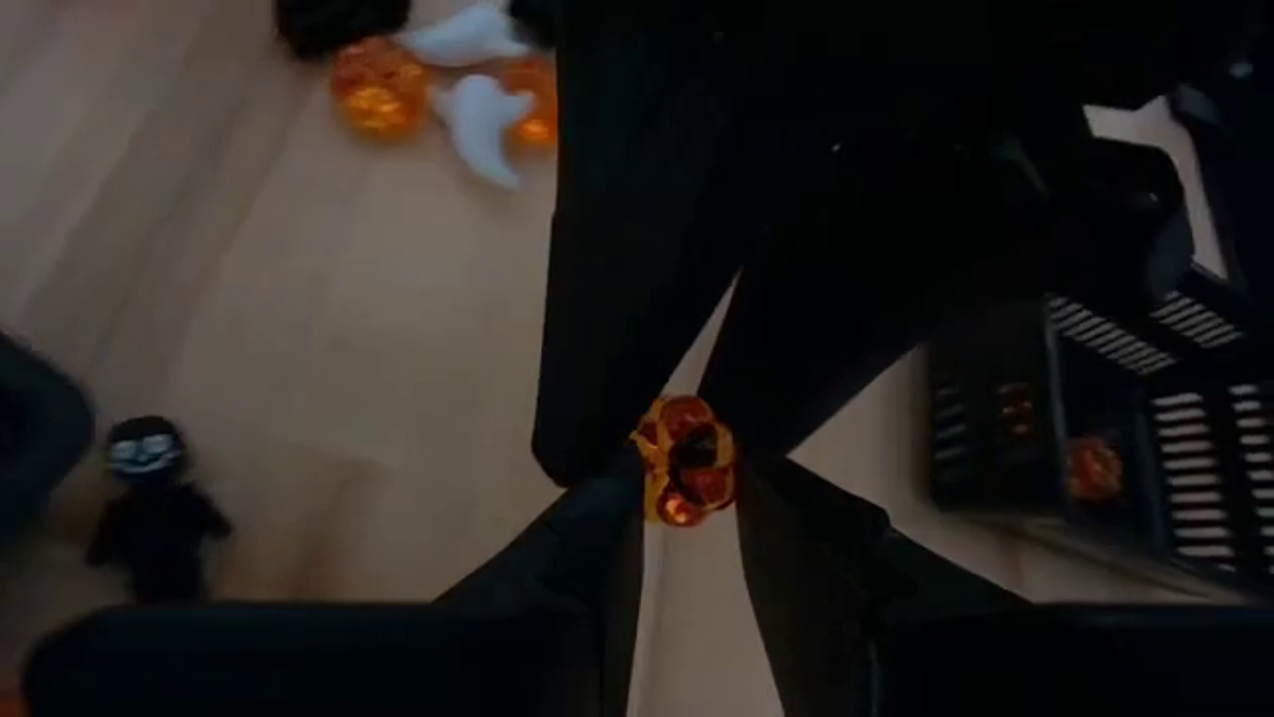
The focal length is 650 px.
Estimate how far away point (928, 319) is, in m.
0.11
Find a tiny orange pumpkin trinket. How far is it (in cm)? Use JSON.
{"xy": [379, 76], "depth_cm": 16.2}
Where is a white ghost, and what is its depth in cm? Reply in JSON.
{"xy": [474, 106], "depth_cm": 16.9}
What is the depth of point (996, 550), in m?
0.21
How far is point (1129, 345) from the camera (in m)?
0.26
